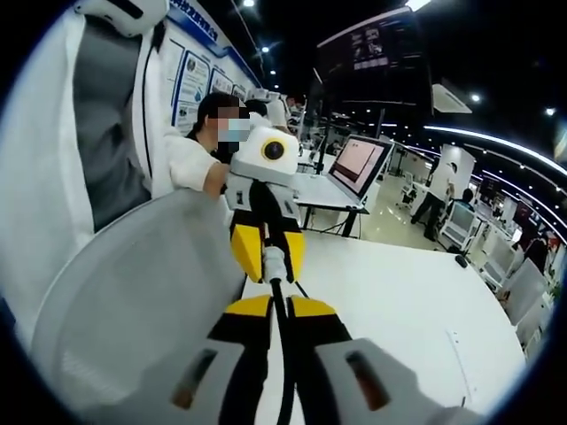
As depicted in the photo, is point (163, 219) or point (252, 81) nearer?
point (163, 219)

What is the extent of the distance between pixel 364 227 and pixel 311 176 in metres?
2.110

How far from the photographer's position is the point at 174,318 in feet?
0.694

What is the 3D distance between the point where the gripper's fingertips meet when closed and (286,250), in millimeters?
49

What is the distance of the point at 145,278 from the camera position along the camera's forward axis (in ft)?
0.606

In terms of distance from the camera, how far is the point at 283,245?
0.170 metres

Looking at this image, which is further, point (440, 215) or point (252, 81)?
point (252, 81)

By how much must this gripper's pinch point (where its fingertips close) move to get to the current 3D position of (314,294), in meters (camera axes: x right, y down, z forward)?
(0.070, 0.133, 0.289)

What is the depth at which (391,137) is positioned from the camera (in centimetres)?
466.3

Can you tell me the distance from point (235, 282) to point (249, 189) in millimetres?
266

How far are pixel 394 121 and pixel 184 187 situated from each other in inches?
233.53

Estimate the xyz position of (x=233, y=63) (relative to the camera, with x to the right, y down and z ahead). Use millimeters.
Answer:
(-863, -2607, 2366)

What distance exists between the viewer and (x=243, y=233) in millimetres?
159

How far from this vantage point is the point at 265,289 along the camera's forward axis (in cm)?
40.5

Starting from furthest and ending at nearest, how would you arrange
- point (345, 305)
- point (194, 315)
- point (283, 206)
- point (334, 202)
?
point (334, 202)
point (345, 305)
point (194, 315)
point (283, 206)

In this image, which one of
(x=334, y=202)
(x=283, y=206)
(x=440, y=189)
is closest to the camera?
(x=283, y=206)

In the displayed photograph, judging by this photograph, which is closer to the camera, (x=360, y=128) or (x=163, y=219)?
(x=163, y=219)

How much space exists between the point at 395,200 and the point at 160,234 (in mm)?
5275

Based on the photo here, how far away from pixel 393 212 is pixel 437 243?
3.983 feet

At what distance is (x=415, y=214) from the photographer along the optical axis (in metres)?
3.051

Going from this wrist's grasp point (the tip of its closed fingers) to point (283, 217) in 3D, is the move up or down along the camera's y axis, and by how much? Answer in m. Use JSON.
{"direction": "up", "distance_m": 0.058}

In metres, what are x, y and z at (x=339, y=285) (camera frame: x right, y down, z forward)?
(0.150, 0.192, 0.452)

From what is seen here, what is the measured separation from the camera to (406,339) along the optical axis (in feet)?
0.951

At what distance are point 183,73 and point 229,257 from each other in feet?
7.055

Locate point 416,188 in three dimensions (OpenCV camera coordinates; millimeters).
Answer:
(2993, -567, 3367)

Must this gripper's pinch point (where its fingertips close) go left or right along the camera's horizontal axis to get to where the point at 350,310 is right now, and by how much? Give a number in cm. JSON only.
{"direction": "right", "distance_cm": 15.5}

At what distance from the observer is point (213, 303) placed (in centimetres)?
30.2
